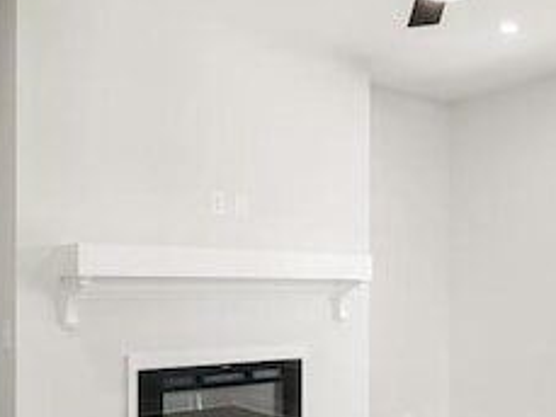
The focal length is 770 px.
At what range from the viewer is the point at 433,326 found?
18.2 feet

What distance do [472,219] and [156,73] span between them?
2.51 meters

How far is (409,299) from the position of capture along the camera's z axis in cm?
544

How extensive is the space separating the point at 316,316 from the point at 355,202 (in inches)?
28.6

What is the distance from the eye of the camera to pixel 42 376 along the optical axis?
3.68 m

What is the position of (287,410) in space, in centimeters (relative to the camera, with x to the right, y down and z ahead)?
(6, 113, 428)

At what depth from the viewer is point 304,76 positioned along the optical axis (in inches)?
178

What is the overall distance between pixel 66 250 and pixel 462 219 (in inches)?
116

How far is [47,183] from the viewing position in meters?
3.80

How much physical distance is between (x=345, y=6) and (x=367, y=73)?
0.84m

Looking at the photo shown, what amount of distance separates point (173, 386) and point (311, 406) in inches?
32.2

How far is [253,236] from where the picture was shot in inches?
169

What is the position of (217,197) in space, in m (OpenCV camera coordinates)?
(-0.28, -0.04, 4.20)

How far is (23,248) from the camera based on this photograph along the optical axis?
3.71m

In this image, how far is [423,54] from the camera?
15.2 feet

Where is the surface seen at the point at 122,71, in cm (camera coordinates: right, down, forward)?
(-68, -63, 402)

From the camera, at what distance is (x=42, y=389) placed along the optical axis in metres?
3.67

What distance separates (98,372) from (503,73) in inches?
120
